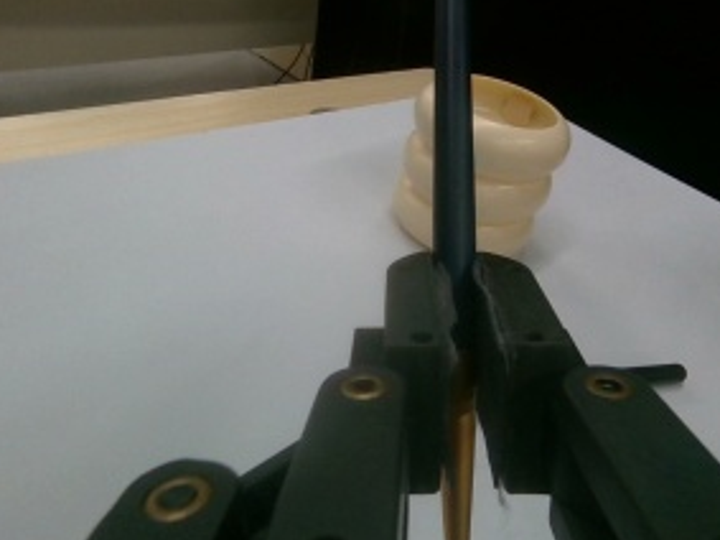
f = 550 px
Q1. What depth would a depth sensor at the camera report for the slim dark stick at <451, 113>?
a: 0.148 m b: 0.058 m c: 0.092 m
A1. c

Q2. Range to the spot at <276, 14>?
a: 1.650 m b: 2.516 m c: 5.851 m d: 3.837 m
A2. a

Q3. Which is further into the scene, the spot at <698, 334> or the spot at <622, 105>?
a: the spot at <622, 105> b: the spot at <698, 334>
A3. a

